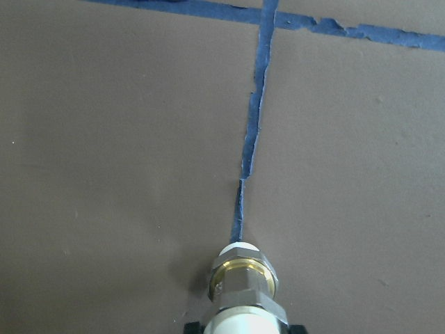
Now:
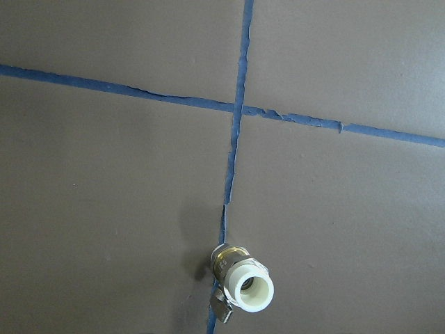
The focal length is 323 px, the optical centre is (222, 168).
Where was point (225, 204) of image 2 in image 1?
[243, 179]
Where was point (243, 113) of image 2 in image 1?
[277, 26]
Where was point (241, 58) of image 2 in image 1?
out of view
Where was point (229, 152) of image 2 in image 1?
[250, 94]
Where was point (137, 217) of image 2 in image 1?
[105, 194]
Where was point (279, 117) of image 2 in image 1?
[342, 32]
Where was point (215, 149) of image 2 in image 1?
[228, 88]
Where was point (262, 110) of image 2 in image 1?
[311, 19]
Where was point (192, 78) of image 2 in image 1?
out of view
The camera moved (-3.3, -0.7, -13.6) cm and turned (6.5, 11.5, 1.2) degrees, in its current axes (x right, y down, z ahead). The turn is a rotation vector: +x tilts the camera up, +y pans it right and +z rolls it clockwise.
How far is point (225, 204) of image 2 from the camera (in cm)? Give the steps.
Match in image 1: (243, 179)
Lens distortion: small
With the camera's turn undone = (243, 179) rotated by (-6.5, -11.5, -1.2) degrees = (178, 217)
Parallax in x = 178 − 225 = -47 px
Pixels from centre = 178 − 222 = -44 px
Depth = (focal length × move right − pixels from centre × move ahead) ÷ parallax = (323 × (-3.3) − (-44) × (-13.6)) ÷ (-47) = (-1065.9 − 598.4) ÷ (-47) = -1664.3 ÷ (-47) = 35.4 cm
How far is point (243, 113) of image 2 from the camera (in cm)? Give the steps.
Match in image 1: (277, 26)
Lens distortion: small
With the camera's turn undone = (277, 26) rotated by (-6.5, -11.5, -1.2) degrees = (208, 69)
Parallax in y = 69 − 113 = -44 px
Pixels from centre = 69 − 168 = -99 px
Depth = (focal length × move down − pixels from centre × move ahead) ÷ parallax = (323 × (-0.7) − (-99) × (-13.6)) ÷ (-44) = (-226.1 − 1346.4) ÷ (-44) = -1572.5 ÷ (-44) = 35.7 cm
